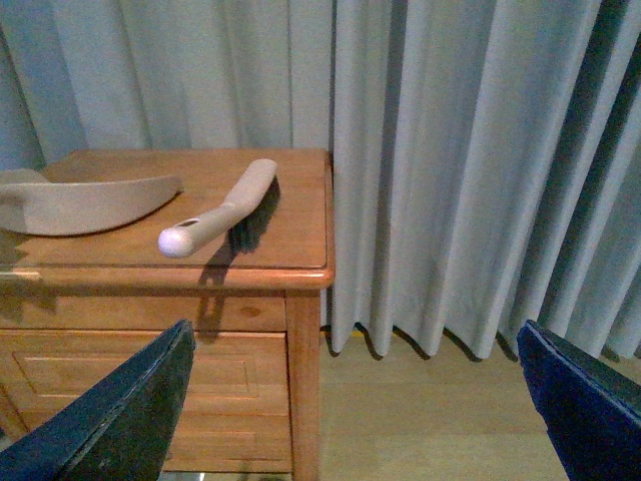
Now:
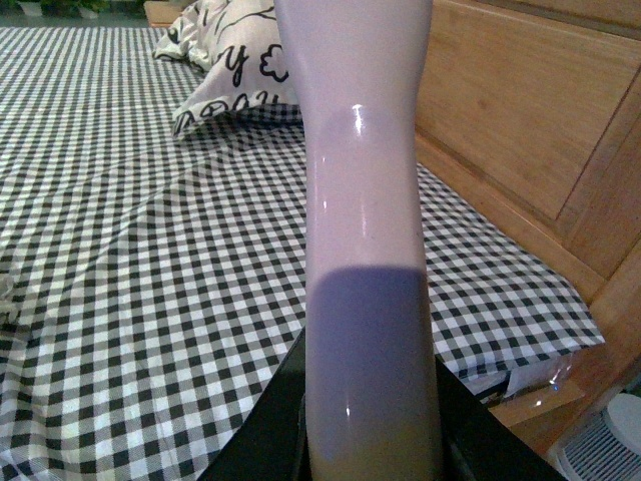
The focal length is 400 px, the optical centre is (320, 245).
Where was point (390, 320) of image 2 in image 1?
moved
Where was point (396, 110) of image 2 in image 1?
moved
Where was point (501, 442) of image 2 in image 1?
on the gripper
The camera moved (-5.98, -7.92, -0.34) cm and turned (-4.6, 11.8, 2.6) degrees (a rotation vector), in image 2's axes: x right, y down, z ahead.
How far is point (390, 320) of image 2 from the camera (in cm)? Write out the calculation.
Same point in image 1: it moved, so can't triangulate
Depth ~ 6.9 cm
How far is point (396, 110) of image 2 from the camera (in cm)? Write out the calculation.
Same point in image 1: it moved, so can't triangulate
Depth ~ 8.4 cm
